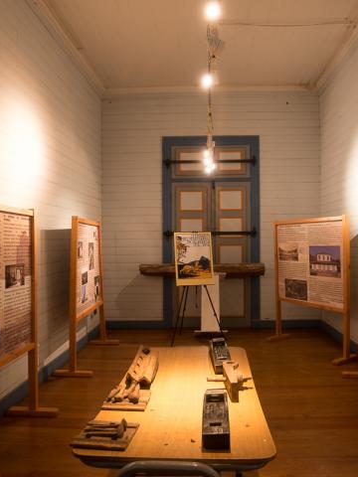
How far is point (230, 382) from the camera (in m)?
1.944
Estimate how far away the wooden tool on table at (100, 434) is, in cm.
147.9
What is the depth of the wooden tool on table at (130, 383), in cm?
198.1
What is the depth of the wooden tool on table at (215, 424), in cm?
152.3
